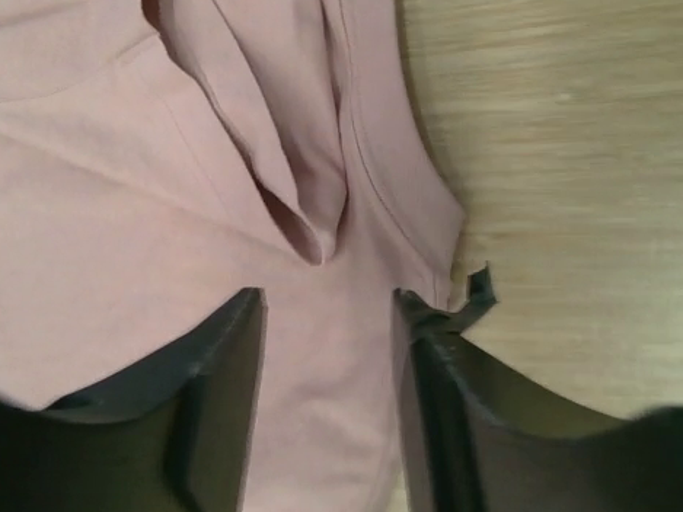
Input: Does the spot at pixel 538,320 or the spot at pixel 188,335 sit farther from the camera?
Output: spot at pixel 538,320
Input: please estimate depth for the spot at pixel 245,72
Give it in cm.
Output: 22.9
Input: Measured from the camera, is the spot at pixel 241,182 farther than the spot at pixel 2,29? Answer yes or no.
Output: No.
Input: Can you tell how far the spot at pixel 420,246 is from the camera? Give it in cm.
Output: 21.5
Input: How far would I have to move to get from the spot at pixel 241,182 to the spot at pixel 458,41 in a straight line? Give it in cm.
Output: 9.9
Input: How much distance lies between the spot at pixel 538,320 and the spot at pixel 188,335, point to point? Give it in cm.
Output: 13.7
Input: How much distance separates the camera from the spot at pixel 458,41? Give it in cm.
Output: 20.5
